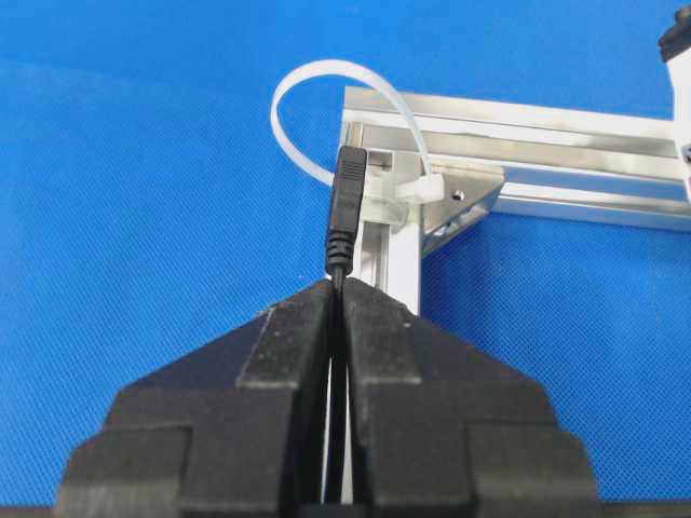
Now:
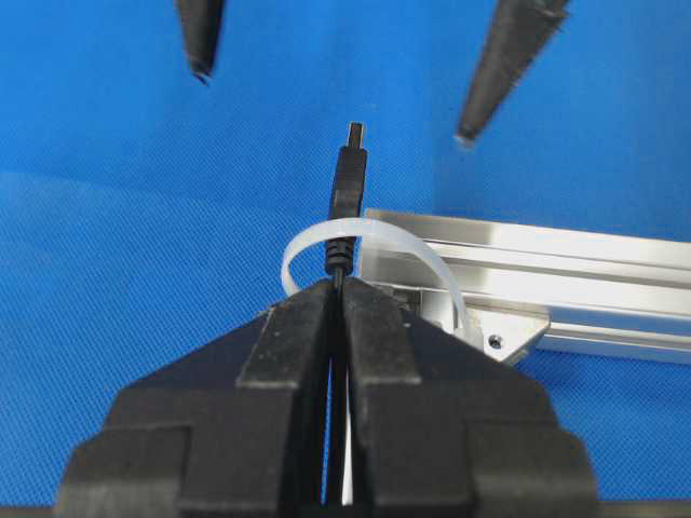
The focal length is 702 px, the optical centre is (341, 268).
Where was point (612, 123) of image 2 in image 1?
[575, 25]
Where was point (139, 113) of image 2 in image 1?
[144, 14]
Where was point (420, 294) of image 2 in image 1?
[392, 156]
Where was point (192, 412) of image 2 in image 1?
on the gripper
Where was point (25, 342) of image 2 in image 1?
[49, 205]
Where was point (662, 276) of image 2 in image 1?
[604, 143]
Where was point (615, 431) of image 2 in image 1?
[562, 278]
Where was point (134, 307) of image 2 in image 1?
[144, 177]
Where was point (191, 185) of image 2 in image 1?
[192, 76]
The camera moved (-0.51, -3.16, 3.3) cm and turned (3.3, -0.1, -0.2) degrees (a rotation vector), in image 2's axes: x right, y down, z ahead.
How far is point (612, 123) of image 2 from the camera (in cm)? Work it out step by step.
Same point in image 1: (575, 25)
Lens distortion: small
Without the rotation = (575, 25) rotated by (-3.3, 0.1, 0.2) degrees = (573, 70)
Disparity in y = 70 − 123 = -53 px
Pixels from centre = 70 − 268 = -198 px
Depth = (focal length × move down − pixels from centre × move ahead) ÷ disparity = (702 × (-3.16) − (-198) × 3.3) ÷ (-53) = (-2218.32 − (-653.4)) ÷ (-53) = -1564.92 ÷ (-53) = 29.5 cm
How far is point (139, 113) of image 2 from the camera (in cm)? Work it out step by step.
Same point in image 1: (144, 14)
Lens distortion: small
Without the rotation = (144, 14) rotated by (-3.3, 0.1, 0.2) degrees = (150, 58)
Disparity in y = 58 − 113 = -55 px
Pixels from centre = 58 − 268 = -210 px
Depth = (focal length × move down − pixels from centre × move ahead) ÷ disparity = (702 × (-3.16) − (-210) × 3.3) ÷ (-55) = (-2218.32 − (-693)) ÷ (-55) = -1525.32 ÷ (-55) = 27.7 cm
